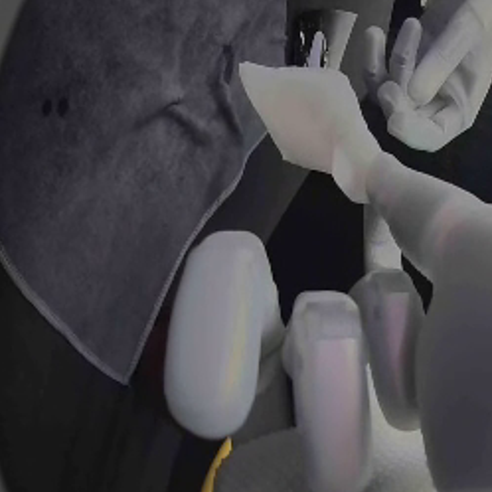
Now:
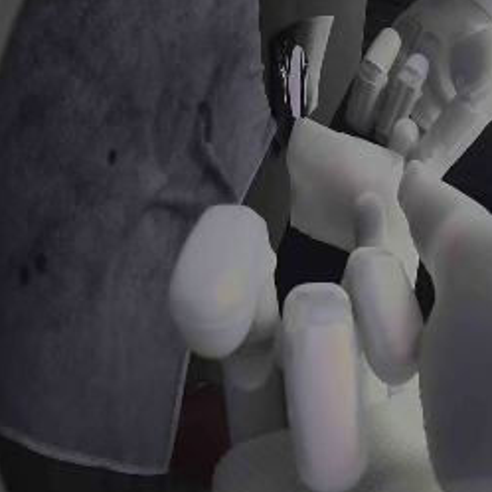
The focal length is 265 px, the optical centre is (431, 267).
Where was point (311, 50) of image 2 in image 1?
[332, 40]
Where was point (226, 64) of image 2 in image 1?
[253, 20]
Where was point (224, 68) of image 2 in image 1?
[251, 23]
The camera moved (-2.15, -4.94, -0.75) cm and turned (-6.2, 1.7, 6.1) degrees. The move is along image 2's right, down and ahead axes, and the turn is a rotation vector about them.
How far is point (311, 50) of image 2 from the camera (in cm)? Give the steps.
Match in image 1: (332, 40)
Lens distortion: too large to triangulate
Depth by eye ≈ 31.4 cm
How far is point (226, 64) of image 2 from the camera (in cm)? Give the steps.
Match in image 1: (253, 20)
Lens distortion: too large to triangulate
Depth by eye ≈ 15.7 cm
